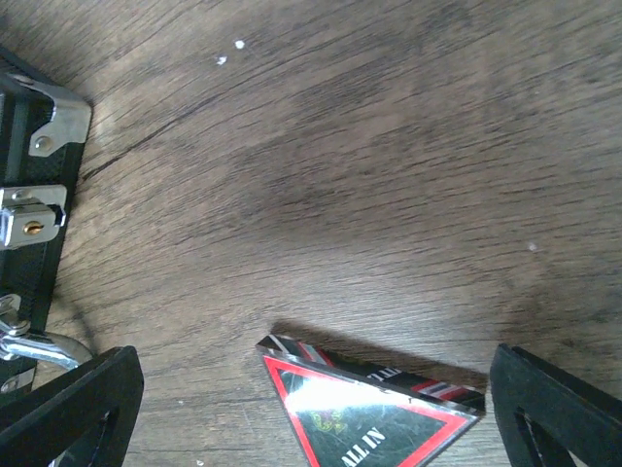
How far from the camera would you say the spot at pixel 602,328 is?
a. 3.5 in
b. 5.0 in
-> a. 3.5 in
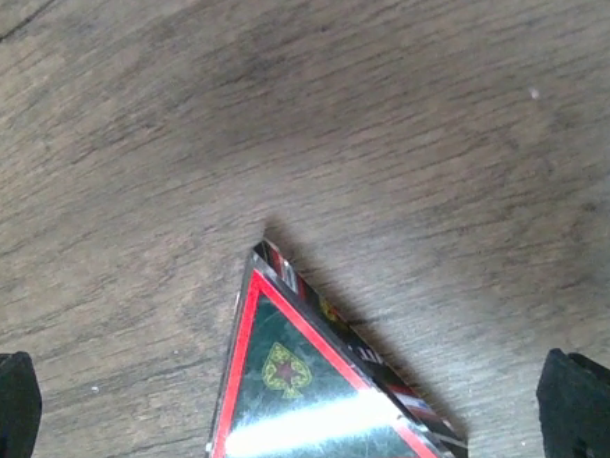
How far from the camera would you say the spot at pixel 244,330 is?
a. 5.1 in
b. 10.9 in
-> a. 5.1 in
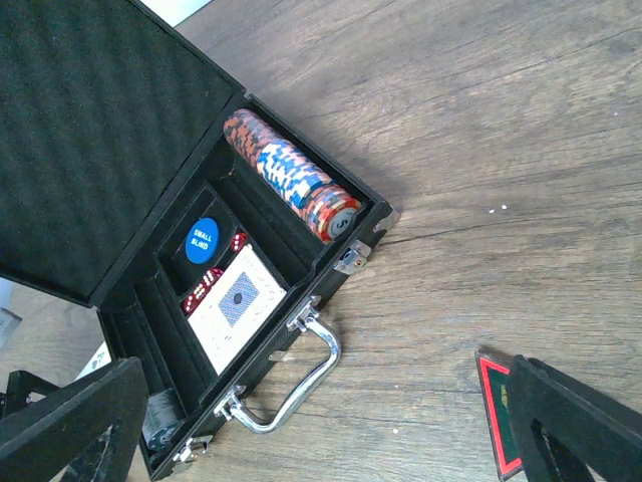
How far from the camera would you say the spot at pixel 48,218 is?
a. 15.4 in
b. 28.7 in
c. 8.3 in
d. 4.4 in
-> a. 15.4 in
